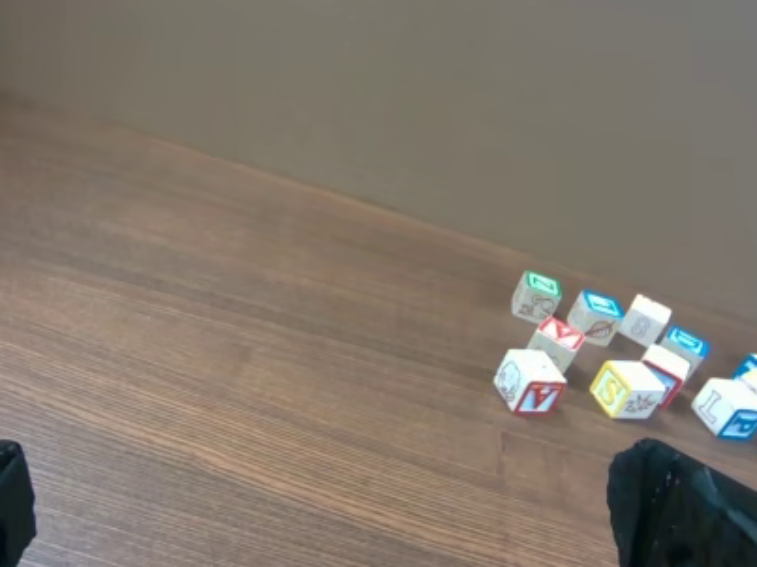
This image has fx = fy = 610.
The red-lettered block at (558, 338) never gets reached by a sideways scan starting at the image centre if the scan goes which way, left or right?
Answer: left
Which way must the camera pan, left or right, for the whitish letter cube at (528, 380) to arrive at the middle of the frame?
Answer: right
